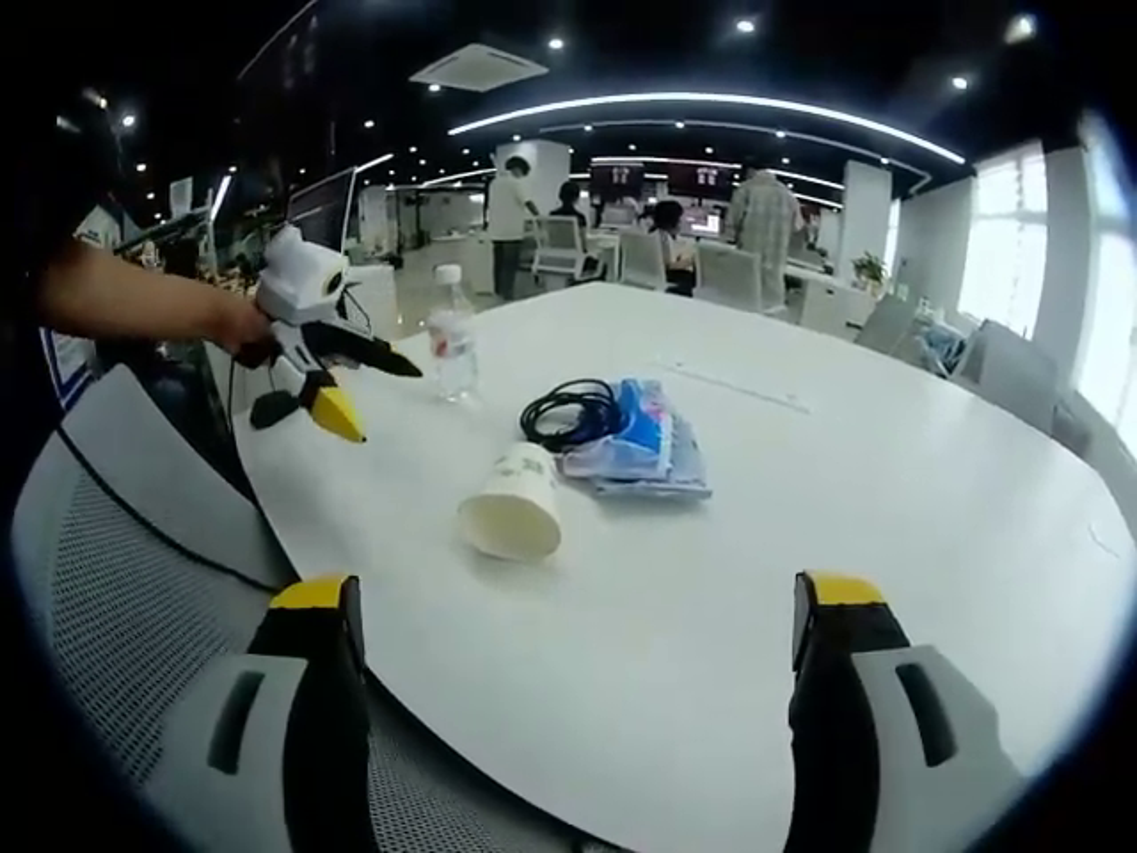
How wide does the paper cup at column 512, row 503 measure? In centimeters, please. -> approx. 7.1 centimeters
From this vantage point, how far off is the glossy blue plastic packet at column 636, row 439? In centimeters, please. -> approx. 34.5 centimeters
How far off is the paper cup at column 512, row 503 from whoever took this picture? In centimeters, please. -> approx. 25.2 centimeters
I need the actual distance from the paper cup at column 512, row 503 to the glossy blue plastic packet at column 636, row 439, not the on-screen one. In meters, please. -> approx. 0.142 meters
